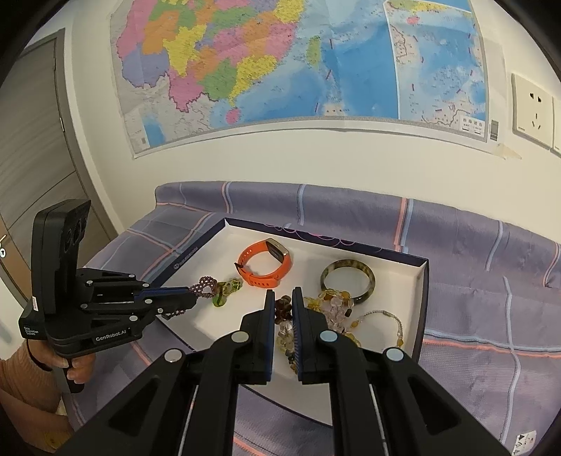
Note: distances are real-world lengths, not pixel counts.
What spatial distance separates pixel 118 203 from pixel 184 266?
3.555 feet

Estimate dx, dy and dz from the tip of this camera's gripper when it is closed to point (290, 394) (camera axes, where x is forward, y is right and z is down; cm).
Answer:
(1.9, 0.7, 9.2)

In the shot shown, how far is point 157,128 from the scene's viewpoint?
44.2cm

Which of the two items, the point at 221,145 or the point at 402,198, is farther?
the point at 221,145

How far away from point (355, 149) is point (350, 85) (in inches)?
3.70

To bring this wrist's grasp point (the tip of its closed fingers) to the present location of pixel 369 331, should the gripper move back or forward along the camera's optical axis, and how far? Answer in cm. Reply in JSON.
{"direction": "forward", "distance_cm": 5.1}

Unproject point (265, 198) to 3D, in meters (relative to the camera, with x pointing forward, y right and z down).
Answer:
(0.379, -0.028, -0.079)

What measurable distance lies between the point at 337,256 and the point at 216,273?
0.159 metres

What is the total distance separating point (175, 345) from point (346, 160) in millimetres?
332

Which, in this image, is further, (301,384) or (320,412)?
(301,384)

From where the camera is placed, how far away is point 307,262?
10.43 inches

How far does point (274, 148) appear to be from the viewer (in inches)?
13.35

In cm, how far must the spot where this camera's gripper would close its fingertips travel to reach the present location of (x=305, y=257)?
14.5

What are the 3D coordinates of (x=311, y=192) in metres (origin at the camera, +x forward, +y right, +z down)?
(0.335, 0.048, -0.081)

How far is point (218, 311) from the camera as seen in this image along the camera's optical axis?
22.9cm

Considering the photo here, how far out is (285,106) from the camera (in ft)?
0.919

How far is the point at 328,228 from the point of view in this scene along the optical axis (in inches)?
13.40

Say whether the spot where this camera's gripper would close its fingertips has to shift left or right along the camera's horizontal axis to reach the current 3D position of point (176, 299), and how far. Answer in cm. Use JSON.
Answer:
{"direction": "left", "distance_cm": 9.9}

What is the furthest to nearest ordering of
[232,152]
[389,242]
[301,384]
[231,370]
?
1. [232,152]
2. [389,242]
3. [301,384]
4. [231,370]

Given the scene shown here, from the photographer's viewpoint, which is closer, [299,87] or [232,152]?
[299,87]

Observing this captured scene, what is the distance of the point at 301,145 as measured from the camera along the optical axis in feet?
1.025

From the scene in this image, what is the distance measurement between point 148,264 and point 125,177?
0.679 m

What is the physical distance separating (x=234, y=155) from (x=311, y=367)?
15.67 inches

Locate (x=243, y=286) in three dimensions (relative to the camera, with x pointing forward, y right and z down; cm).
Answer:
(25.3, -4.7, 5.2)

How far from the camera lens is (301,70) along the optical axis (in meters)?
0.232

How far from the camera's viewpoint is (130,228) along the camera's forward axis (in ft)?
1.428

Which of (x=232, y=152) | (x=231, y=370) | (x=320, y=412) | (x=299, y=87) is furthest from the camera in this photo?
(x=232, y=152)
